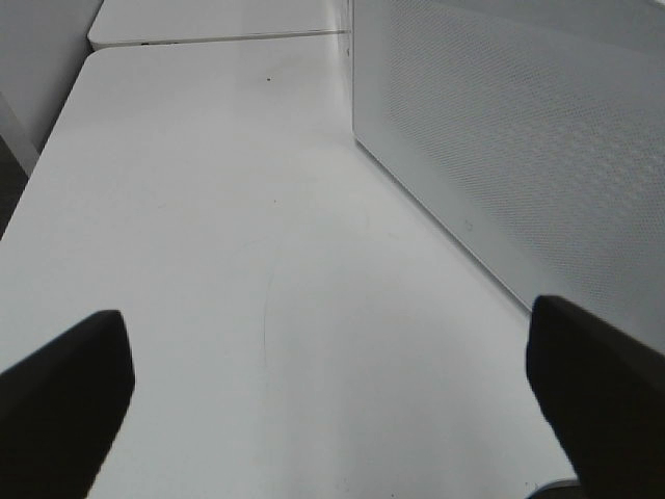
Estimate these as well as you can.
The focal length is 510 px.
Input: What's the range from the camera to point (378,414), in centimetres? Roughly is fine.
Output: The camera is 36 centimetres from point (378,414).
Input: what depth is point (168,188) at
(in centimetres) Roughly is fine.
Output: Close to 53 centimetres.
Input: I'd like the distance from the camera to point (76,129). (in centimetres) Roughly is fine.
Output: Close to 60 centimetres.
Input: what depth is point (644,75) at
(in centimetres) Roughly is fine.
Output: That's 25 centimetres.
